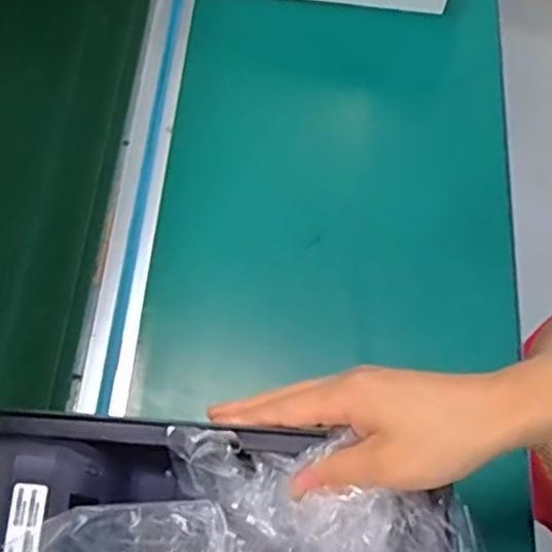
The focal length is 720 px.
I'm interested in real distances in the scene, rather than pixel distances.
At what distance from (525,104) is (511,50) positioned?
0.124m

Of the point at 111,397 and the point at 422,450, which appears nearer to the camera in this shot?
the point at 422,450

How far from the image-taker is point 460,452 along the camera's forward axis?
354 millimetres

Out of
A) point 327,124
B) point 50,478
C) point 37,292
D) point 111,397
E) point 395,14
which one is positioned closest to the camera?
point 50,478

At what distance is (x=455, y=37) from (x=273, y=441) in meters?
0.512

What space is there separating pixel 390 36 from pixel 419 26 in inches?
1.21

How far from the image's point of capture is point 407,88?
30.81 inches

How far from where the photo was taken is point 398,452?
354mm

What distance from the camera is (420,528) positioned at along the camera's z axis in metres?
0.367

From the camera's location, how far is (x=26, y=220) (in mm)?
628

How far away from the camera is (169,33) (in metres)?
0.703

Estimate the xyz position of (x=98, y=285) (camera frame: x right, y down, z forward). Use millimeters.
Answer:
(-147, 8, 587)

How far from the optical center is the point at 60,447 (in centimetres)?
35.9

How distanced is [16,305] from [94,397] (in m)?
0.115

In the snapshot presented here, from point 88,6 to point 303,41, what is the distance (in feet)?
0.720

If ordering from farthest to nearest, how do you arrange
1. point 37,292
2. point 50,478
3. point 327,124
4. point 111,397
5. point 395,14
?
point 327,124 > point 395,14 > point 37,292 > point 111,397 > point 50,478

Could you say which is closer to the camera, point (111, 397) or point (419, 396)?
point (419, 396)

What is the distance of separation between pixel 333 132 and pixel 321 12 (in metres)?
0.136

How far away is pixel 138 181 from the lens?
25.16 inches

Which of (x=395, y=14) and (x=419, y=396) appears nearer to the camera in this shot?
(x=419, y=396)

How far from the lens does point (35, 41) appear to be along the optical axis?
712mm

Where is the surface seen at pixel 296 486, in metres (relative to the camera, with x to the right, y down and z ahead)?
(0.011, 0.115, 0.391)

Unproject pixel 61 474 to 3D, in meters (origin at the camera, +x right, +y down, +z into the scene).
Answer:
(-0.107, 0.099, 0.352)
